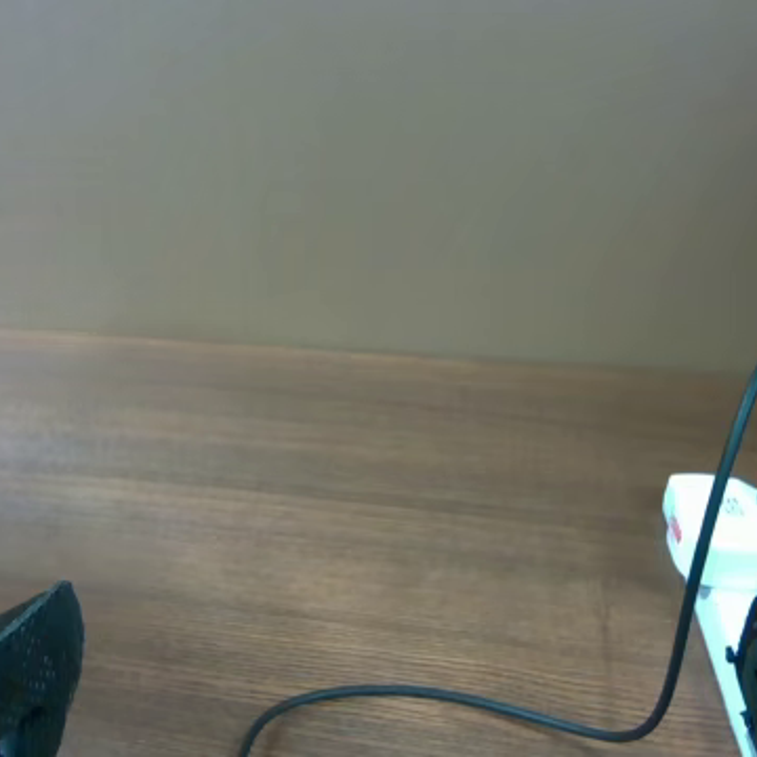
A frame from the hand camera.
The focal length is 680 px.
Input: With respect to the gripper, is the socket at 743,537 located on the left or on the right?
Output: right
Input: At what distance from the camera does the socket at 743,537 appear? Give it in centimetres.
Output: 32.6
